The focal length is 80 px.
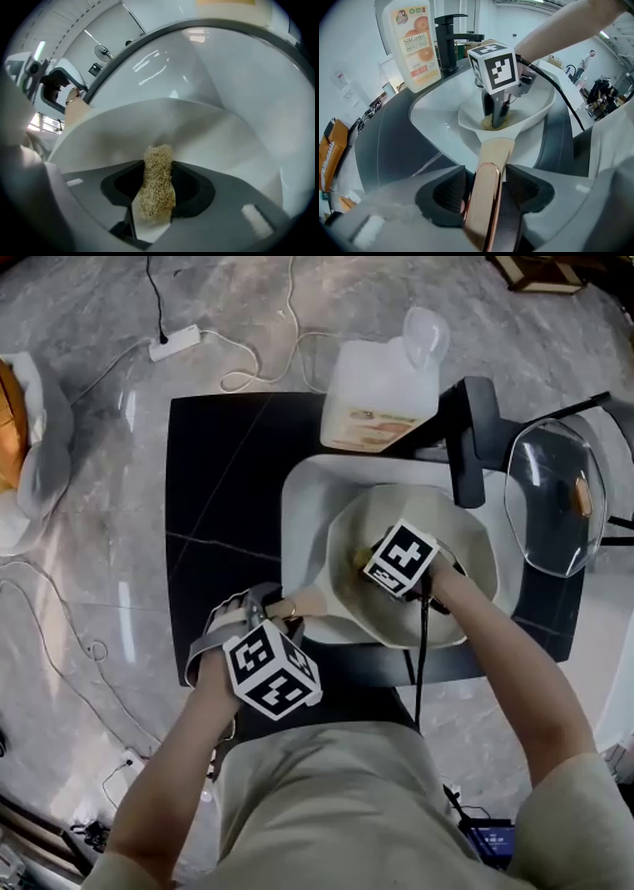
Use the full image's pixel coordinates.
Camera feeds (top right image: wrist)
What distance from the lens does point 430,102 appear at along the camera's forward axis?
8.76 inches

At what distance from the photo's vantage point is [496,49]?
0.095 metres

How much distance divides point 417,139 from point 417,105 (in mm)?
109

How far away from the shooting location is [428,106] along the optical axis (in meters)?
0.222

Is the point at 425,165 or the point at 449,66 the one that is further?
the point at 449,66

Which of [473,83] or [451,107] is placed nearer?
[451,107]

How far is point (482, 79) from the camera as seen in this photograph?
12.6 cm

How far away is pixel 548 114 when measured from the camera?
0.179m

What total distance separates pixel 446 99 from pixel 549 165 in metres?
0.317

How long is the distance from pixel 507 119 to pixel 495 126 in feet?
0.146

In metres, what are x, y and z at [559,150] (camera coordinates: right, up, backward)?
(0.165, -0.051, -0.122)

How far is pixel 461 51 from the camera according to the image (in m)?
2.061

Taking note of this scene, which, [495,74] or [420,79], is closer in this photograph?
[495,74]

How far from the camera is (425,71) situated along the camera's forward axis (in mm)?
174

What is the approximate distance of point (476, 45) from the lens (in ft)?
6.825

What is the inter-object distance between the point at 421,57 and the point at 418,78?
5.2 cm

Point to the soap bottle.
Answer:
(411, 33)

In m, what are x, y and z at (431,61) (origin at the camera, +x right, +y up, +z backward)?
(-0.117, 0.162, -0.169)
